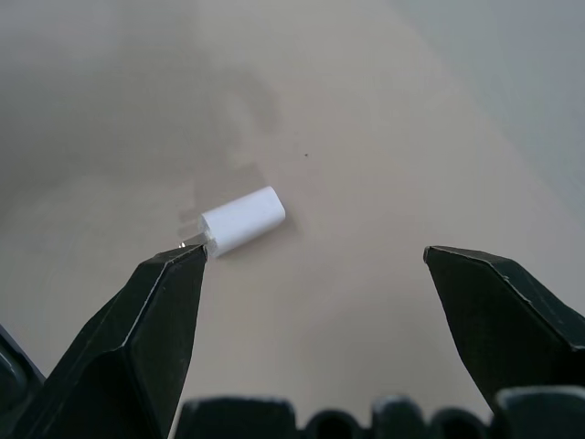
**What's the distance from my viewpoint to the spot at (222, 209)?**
21.8 centimetres

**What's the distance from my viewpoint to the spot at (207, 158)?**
24.5 centimetres

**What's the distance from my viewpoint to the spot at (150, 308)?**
6.5 centimetres

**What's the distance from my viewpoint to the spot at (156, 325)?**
6.7 centimetres

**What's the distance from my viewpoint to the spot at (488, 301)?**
7.5 centimetres

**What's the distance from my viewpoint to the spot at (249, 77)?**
27.4 centimetres

